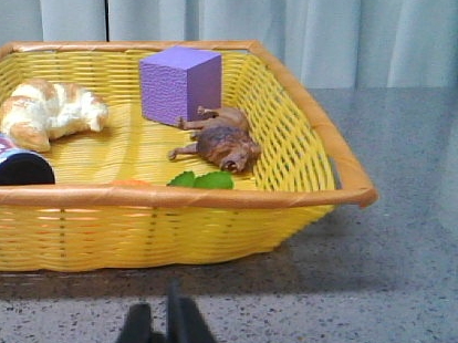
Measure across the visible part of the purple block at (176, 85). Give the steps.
Physical size ≈ 7.9 cm
Opposite edges: (141, 85), (220, 85)
Size in pixels = 220 − 141 = 79 px
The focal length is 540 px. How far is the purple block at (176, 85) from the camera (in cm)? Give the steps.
Depth = focal length × physical size ÷ size in pixels = 540 × 7.9 ÷ 79 = 54.0 cm
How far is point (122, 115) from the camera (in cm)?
57.2
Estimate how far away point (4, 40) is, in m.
0.747
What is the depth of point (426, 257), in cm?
32.5
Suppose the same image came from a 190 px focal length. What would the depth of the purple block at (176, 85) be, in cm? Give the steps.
Depth = focal length × physical size ÷ size in pixels = 190 × 7.9 ÷ 79 = 19.0 cm
